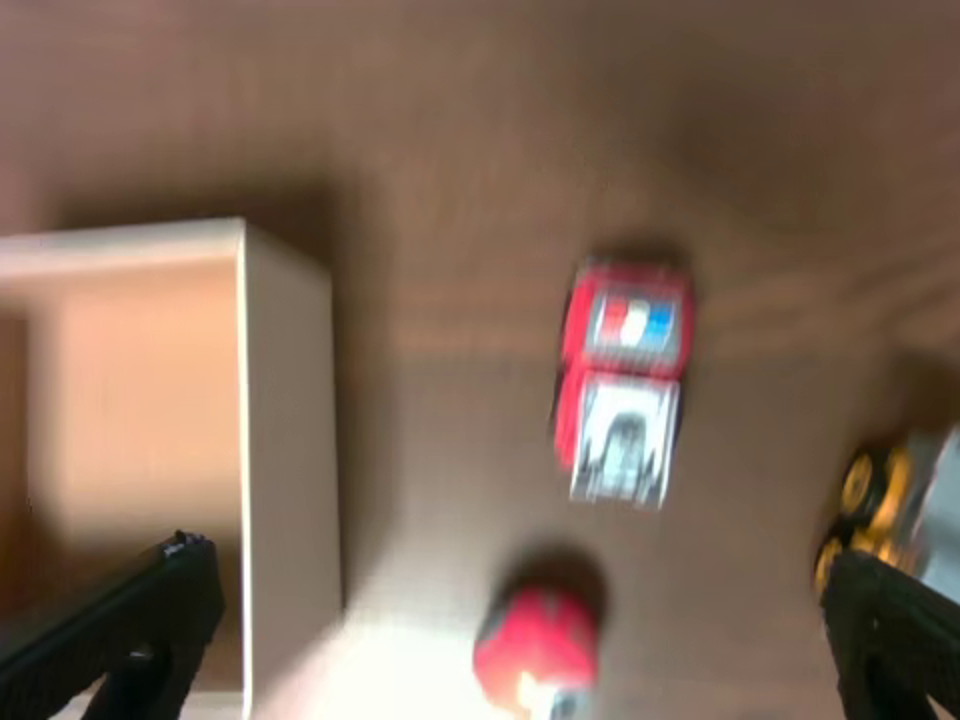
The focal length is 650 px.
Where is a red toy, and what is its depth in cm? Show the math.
Pixel: (537, 641)
Endpoints: (475, 655), (595, 655)
Span in pixels = 595 − 475 = 120 px
Actual span ≈ 5.3 cm
Depth = focal length × actual span ÷ span in pixels = 650 × 5.3 ÷ 120 = 28.7 cm
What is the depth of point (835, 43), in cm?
34.6
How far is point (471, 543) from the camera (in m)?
0.340
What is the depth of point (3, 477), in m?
0.346
